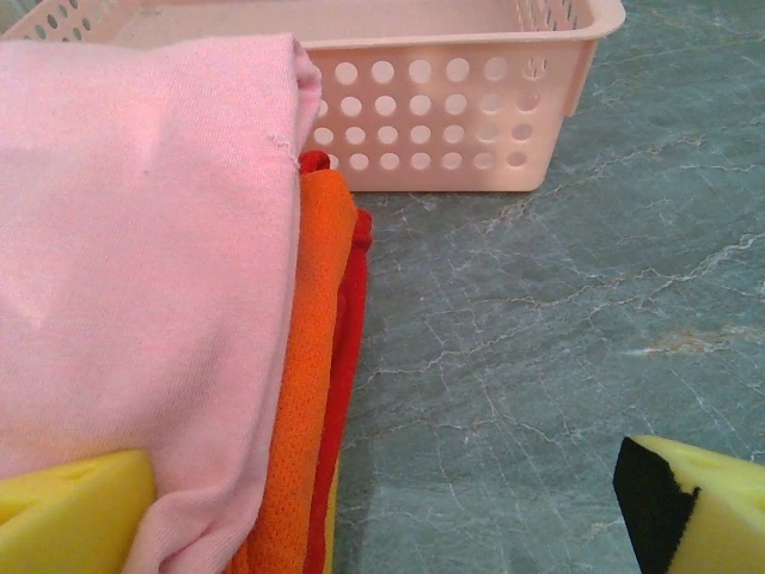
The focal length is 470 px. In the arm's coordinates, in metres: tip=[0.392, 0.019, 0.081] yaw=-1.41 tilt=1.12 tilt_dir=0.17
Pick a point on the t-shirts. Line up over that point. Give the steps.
T-shirts: at (145, 239)
Where the gripper would land: (394, 535)
Offset right in the picture ≈ -0.045 m
Offset up in the picture ≈ 0.035 m
Picture right, in the arm's axes = (cos(yaw), sin(yaw)) = (cos(-1.41), sin(-1.41)) = (0.160, -0.987)
Picture up, in the arm's axes = (-sin(yaw), cos(yaw)) = (0.987, 0.160)
Move = offset right × picture right + offset up × picture up = -0.045 × (0.160, -0.987) + 0.035 × (0.987, 0.160) = (0.027, 0.050) m
Goal = tip + move = (0.392, 0.019) + (0.027, 0.050) = (0.419, 0.069) m
Distance to move = √(0.027² + 0.050²) = 0.057 m
Lined up to begin with (within 0.02 m)? 0.057 ≥ 0.02, so no
